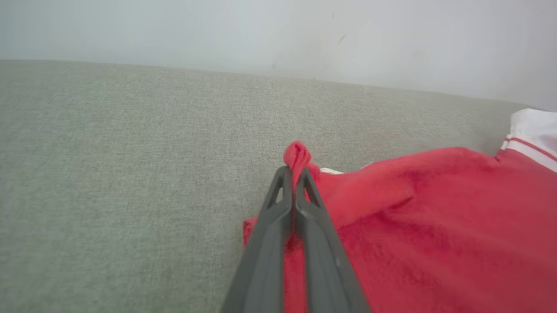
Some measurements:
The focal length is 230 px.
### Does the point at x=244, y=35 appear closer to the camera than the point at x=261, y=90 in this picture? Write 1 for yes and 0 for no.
0

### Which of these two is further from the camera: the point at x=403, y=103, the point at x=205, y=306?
point at x=403, y=103

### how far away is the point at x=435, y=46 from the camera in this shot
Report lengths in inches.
18.1

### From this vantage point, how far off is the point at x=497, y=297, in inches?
5.0

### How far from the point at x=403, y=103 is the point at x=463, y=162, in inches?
4.9

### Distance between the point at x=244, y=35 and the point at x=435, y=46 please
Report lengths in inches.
15.3

